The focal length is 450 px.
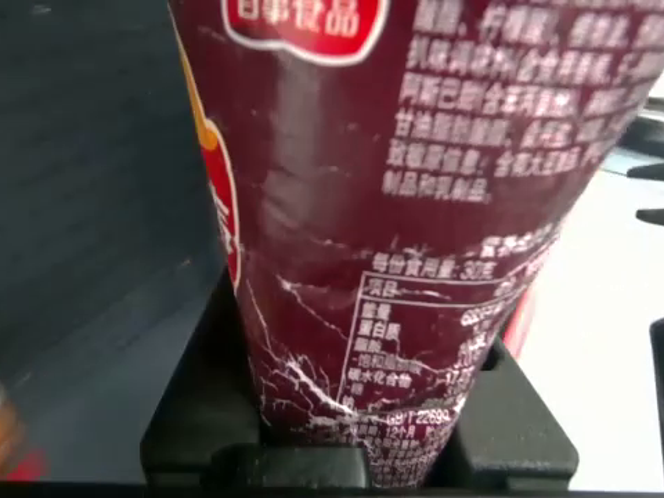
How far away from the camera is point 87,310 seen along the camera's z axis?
0.35m

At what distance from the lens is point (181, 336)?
0.42 meters

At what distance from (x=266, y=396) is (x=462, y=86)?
2.17 inches

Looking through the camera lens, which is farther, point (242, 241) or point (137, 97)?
point (137, 97)

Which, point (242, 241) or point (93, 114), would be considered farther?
point (93, 114)

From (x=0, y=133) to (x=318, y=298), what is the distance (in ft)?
0.96

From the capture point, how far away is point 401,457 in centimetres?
7.6

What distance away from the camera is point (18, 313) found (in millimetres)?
299

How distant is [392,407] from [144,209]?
365 millimetres

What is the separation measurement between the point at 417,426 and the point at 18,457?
36.0 centimetres

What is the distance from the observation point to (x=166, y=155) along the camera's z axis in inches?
15.46

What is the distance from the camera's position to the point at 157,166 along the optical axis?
0.39 metres

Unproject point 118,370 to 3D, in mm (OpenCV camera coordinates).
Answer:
(-186, 106, 380)

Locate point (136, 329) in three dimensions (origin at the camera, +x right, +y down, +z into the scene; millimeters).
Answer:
(-184, 76, 411)

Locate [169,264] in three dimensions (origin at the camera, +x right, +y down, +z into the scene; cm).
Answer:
(-15.9, 1.5, 43.4)

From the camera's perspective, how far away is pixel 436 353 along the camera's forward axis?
0.06 m

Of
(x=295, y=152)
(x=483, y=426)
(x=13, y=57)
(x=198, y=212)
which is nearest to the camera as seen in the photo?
(x=295, y=152)

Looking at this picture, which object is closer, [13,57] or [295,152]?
[295,152]

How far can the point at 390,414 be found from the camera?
0.229 feet

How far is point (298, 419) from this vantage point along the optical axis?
0.239ft

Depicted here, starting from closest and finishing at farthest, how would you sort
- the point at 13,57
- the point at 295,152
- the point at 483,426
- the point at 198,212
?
the point at 295,152
the point at 483,426
the point at 13,57
the point at 198,212

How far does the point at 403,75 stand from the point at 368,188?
0.039ft
